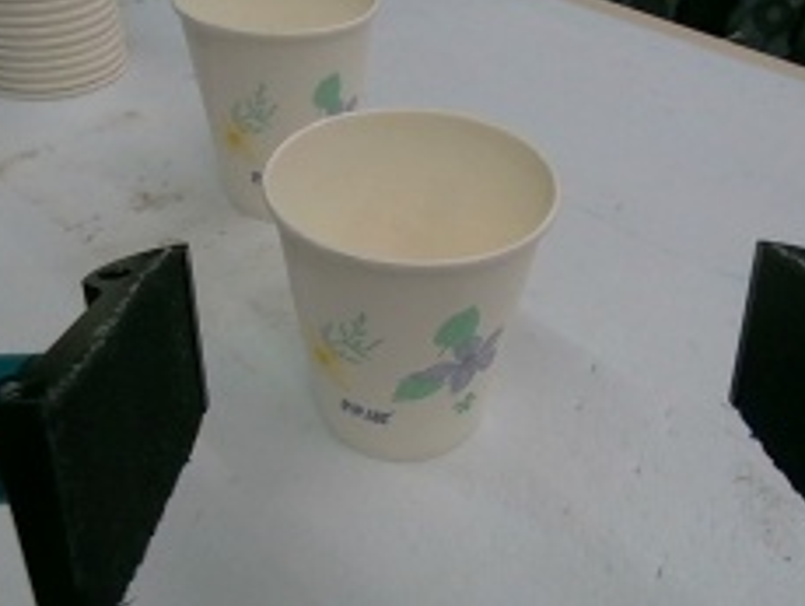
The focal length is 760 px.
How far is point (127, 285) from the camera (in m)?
0.095
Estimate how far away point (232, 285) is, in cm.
27.5
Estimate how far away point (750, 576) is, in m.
0.201
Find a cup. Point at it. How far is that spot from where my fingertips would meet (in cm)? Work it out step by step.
Where the fingertips would meet: pixel (469, 376), depth ≈ 11.2 cm
Cup: pixel (411, 194), depth ≈ 22.3 cm
Forward = object depth - fingertip depth = 22.3 - 11.2 = 11.1 cm
Right of the fingertips ≈ -0.8 cm
Down from the fingertips ≈ -4.7 cm
Distance = √(forward² + right² + down²) = √(11.1² + (-0.8)² + (-4.7)²) = 12.1 cm
